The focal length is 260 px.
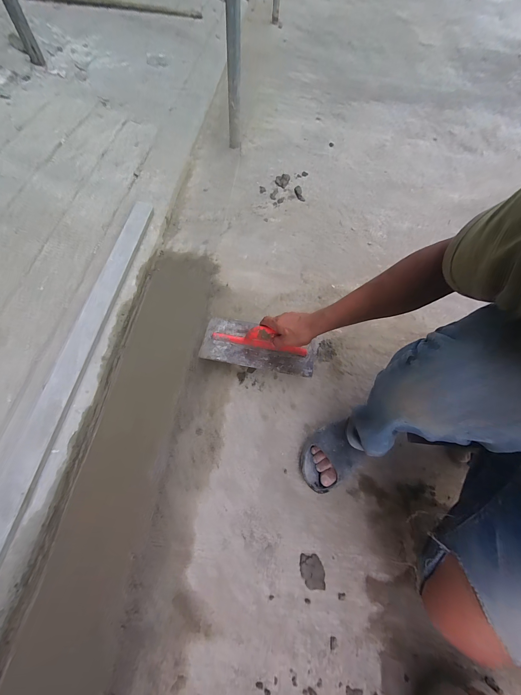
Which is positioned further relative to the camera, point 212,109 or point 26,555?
point 212,109

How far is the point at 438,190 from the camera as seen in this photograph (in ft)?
3.574

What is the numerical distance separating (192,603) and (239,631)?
3.78 inches

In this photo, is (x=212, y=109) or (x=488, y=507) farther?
(x=212, y=109)

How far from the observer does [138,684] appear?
43.1 centimetres

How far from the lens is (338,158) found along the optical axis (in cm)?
115.4

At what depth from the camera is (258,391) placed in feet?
2.210

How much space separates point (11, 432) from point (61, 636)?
38.1cm

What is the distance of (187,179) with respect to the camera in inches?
39.68

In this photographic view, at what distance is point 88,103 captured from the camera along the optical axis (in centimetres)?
96.0

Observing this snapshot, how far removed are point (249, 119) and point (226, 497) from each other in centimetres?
152.4

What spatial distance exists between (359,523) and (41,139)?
140.4 centimetres

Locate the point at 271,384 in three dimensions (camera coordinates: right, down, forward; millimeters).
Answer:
(29, 99, 684)

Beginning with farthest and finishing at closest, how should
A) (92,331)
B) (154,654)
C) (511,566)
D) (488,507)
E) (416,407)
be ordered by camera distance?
(92,331) → (154,654) → (488,507) → (511,566) → (416,407)

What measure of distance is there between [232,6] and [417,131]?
3.259 ft

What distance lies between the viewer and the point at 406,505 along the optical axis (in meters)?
0.572

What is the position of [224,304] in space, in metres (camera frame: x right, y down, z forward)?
(-0.108, -0.132, 0.785)

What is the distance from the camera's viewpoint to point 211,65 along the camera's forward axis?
1.329 metres

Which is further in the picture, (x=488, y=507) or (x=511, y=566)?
(x=488, y=507)

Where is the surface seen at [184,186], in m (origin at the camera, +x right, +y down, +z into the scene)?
(-0.290, -0.617, 0.994)

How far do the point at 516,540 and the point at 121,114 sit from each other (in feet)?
5.144

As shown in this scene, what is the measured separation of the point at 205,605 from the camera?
1.579ft

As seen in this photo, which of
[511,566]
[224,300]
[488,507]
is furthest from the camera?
[224,300]
